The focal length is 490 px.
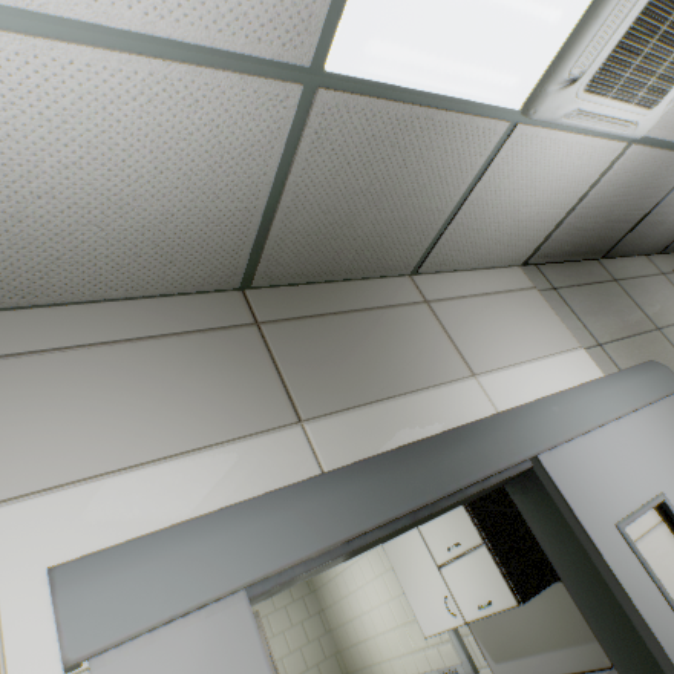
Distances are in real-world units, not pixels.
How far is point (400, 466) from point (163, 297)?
1.18 metres

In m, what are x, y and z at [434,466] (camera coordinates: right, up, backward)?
(0.38, -0.50, -1.87)

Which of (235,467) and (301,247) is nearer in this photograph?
(235,467)

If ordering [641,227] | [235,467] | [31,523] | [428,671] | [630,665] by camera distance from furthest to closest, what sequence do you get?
[428,671], [641,227], [630,665], [235,467], [31,523]

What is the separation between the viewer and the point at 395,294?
8.64ft

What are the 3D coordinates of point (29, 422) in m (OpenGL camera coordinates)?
(-0.96, -0.27, -1.60)

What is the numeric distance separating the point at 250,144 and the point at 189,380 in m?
0.88

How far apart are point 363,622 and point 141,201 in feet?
17.4

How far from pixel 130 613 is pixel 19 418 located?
0.72 meters

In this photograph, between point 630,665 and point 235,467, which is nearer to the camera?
point 235,467

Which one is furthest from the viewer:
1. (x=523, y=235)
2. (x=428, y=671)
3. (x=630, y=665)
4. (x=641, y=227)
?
(x=428, y=671)

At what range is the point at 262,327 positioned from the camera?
2.17 metres

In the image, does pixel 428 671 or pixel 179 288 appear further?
pixel 428 671

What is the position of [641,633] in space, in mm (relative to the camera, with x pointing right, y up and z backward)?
(1206, -1174, -1857)

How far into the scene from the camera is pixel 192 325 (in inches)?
80.4

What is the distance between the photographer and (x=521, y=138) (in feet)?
7.14

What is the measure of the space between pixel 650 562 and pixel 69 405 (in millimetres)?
2477

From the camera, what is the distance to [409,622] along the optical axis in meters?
4.66

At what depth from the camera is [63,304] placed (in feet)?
6.19

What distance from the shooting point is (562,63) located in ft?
6.13

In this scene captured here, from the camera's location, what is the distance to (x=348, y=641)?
19.0 feet

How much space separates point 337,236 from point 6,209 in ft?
3.94

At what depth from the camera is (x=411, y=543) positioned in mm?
3752
